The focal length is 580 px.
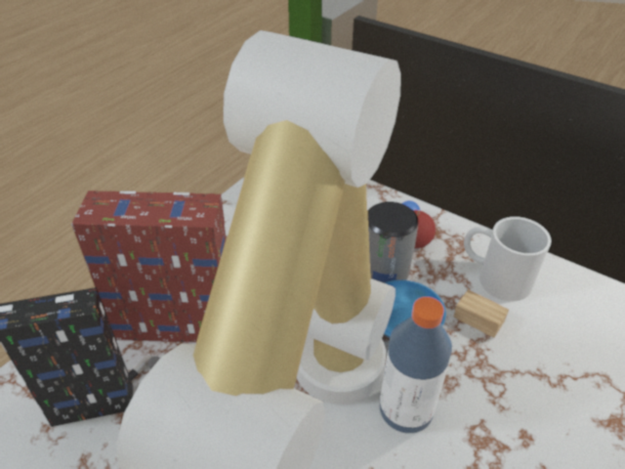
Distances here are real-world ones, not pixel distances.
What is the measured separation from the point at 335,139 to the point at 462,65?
0.813 metres

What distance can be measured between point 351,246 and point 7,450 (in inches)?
18.85

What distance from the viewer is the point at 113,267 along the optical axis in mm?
682

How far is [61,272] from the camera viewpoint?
2.005 m

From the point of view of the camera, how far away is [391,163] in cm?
133.1

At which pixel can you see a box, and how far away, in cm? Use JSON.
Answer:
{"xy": [66, 355], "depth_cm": 61.0}

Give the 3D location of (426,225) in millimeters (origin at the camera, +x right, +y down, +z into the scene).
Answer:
(172, -14, 876)

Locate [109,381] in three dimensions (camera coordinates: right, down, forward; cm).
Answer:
(-22.9, 16.6, 65.6)

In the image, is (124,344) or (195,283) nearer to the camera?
(195,283)

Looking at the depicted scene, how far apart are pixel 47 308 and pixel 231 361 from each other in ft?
1.064

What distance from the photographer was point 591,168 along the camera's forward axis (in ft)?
3.478

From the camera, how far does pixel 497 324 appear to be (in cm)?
76.9

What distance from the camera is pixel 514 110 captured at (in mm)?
1083

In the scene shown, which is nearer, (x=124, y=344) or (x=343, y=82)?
(x=343, y=82)

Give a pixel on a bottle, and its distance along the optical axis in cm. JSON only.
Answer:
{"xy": [415, 368], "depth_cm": 59.7}

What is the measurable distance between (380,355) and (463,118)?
2.014 feet

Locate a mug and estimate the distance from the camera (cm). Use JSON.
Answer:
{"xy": [507, 265], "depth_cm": 79.3}

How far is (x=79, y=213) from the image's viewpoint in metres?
0.648

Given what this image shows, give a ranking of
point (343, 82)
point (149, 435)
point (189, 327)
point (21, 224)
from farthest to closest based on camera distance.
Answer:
point (21, 224)
point (189, 327)
point (343, 82)
point (149, 435)

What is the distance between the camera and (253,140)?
401 millimetres
